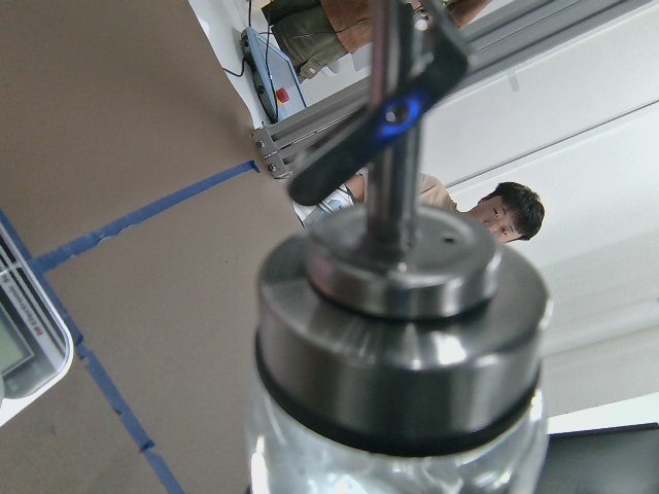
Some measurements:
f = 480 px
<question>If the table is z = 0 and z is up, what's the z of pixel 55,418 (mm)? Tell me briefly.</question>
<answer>Measured up from the table, pixel 55,418 is at 0 millimeters.</answer>
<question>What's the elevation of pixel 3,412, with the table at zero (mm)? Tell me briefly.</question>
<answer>Measured up from the table, pixel 3,412 is at 21 millimeters.</answer>
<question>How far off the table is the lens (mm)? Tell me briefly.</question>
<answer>The lens's height over the table is 243 millimeters.</answer>
